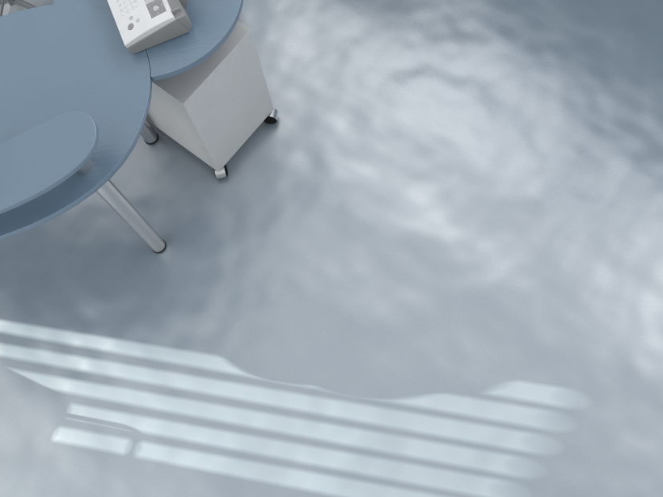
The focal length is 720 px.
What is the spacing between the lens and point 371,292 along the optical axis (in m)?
2.75

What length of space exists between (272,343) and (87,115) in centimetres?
110

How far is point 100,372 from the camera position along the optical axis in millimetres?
2721

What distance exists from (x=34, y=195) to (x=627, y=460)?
2.12 m

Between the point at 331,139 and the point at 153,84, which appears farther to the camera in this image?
the point at 331,139

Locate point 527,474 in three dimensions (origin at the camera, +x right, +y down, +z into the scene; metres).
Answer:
(0.69, 0.80, 2.50)

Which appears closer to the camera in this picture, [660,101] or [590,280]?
[590,280]

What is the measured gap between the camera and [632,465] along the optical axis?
249cm

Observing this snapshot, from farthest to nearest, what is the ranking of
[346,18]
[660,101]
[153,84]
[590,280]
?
[346,18]
[660,101]
[590,280]
[153,84]

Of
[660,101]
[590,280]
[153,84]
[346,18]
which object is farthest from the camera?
[346,18]

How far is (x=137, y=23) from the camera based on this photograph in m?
2.21

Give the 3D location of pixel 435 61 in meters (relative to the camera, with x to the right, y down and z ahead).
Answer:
(0.44, -0.79, 3.05)

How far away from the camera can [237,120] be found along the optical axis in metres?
2.75

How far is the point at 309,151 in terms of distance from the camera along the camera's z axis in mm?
2958

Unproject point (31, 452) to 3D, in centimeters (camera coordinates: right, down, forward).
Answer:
(-111, 76, 264)

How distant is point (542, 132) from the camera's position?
2913 millimetres

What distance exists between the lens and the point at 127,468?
2599 mm

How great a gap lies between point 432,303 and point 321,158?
752 mm

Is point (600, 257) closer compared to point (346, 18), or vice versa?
point (600, 257)

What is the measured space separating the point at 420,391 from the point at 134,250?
1.25 meters

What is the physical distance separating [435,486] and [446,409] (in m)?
0.27

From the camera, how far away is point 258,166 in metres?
2.95

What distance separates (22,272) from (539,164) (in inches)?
83.3
